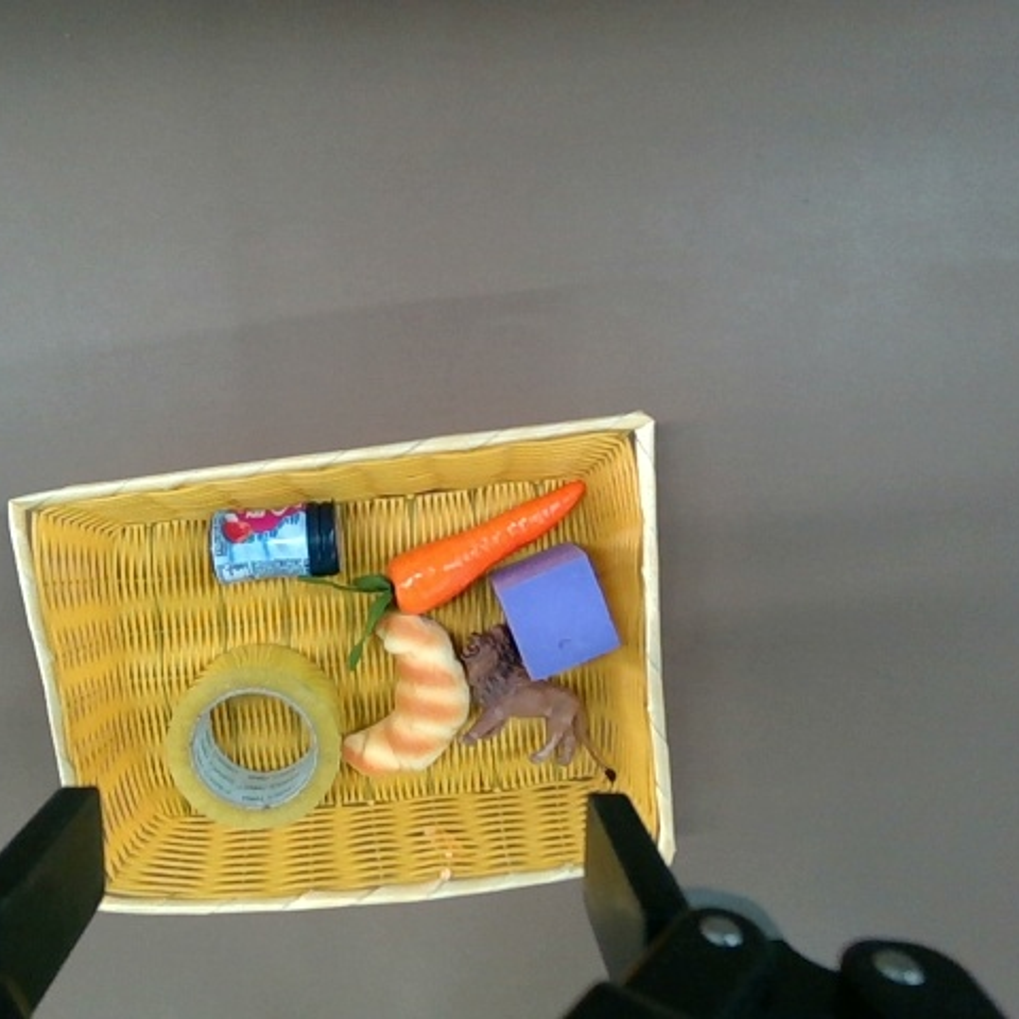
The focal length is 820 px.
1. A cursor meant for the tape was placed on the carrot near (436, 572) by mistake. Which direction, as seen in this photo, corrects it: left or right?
Left
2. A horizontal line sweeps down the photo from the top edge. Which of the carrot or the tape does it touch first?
The carrot
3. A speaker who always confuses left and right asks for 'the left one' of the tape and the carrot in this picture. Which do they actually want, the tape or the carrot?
The carrot
